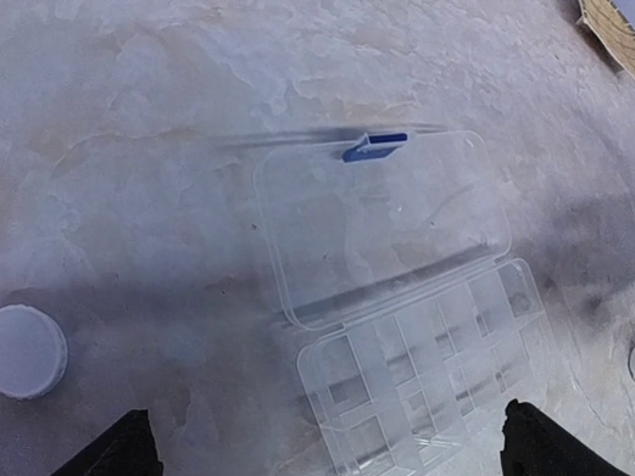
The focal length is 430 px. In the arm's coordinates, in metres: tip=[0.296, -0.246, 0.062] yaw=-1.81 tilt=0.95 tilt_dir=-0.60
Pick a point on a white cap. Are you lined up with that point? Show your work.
White cap: at (21, 343)
Going straight down, the gripper lands at: (259, 422)
Error right in the image ≈ -0.082 m
Error up in the image ≈ 0.018 m
Image right, in the arm's axes = (cos(yaw), sin(yaw)) = (cos(-1.81), sin(-1.81)) = (-0.237, -0.972)
Image up, in the arm's axes = (-sin(yaw), cos(yaw)) = (0.972, -0.237)
Move = error right * image right + error up * image up = -0.082 * (-0.237, -0.972) + 0.018 * (0.972, -0.237) = (0.037, 0.075) m
Target = tip + move = (0.296, -0.246) + (0.037, 0.075) = (0.333, -0.171) m
Distance to move = sqrt(0.037^2 + 0.075^2) = 0.084 m
Lined up (within 0.02 m)? 0.084 >= 0.02, so no
